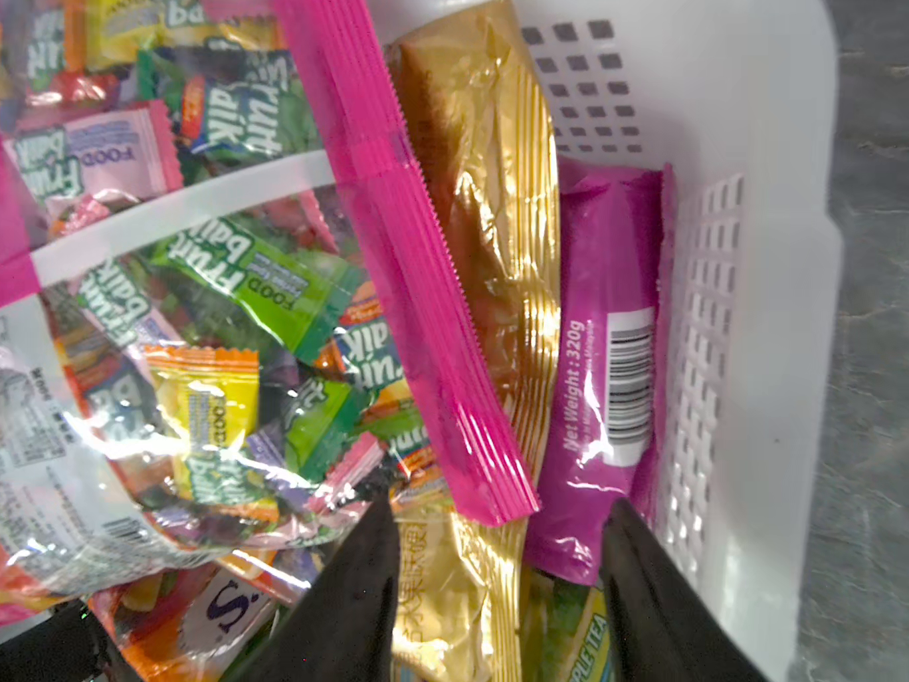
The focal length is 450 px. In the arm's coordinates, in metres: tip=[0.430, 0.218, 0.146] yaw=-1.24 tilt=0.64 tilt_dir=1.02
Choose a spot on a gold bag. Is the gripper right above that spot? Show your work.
Gold bag: pixel (490, 161)
Where the gripper would land: (567, 448)
Gap right in the picture ≈ -0.014 m
Gap up in the picture ≈ 0.081 m
Picture right, in the arm's axes = (cos(yaw), sin(yaw)) = (cos(-1.24), sin(-1.24)) = (0.325, -0.946)
Picture up, in the arm's axes = (-sin(yaw), cos(yaw)) = (0.946, 0.325)
Move = gap right · picture right + gap up · picture up = -0.014 · (0.325, -0.946) + 0.081 · (0.946, 0.325) = (0.072, 0.040) m
New position = tip + move = (0.430, 0.218) + (0.072, 0.040) = (0.502, 0.258) m
Distance to move = √(0.072² + 0.040²) = 0.082 m
Lined up (within 0.02 m)? 0.082 ≥ 0.02, so no
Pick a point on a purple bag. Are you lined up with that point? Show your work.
Purple bag: pixel (606, 299)
Where the gripper would land: (567, 448)
Gap right in the picture ≈ 0.012 m
Gap up in the picture ≈ 0.045 m
Picture right, in the arm's axes = (cos(yaw), sin(yaw)) = (cos(-1.24), sin(-1.24)) = (0.325, -0.946)
Picture up, in the arm's axes = (-sin(yaw), cos(yaw)) = (0.946, 0.325)
Move = gap right · picture right + gap up · picture up = 0.012 · (0.325, -0.946) + 0.045 · (0.946, 0.325) = (0.046, 0.003) m
New position = tip + move = (0.430, 0.218) + (0.046, 0.003) = (0.476, 0.221) m
Distance to move = √(0.046² + 0.003²) = 0.046 m
Lined up (within 0.02 m)? 0.046 ≥ 0.02, so no
